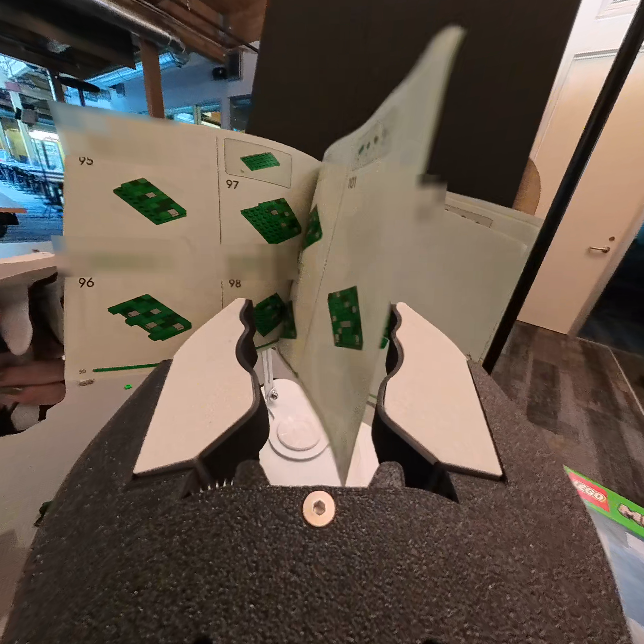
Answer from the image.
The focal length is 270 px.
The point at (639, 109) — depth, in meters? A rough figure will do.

2.21 meters

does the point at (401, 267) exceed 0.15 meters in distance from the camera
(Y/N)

Y

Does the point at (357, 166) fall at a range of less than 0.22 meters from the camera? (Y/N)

Y

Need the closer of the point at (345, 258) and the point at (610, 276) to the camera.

the point at (345, 258)

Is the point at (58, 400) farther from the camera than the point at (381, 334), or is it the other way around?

the point at (58, 400)

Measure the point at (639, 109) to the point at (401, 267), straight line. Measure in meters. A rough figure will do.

3.61 meters

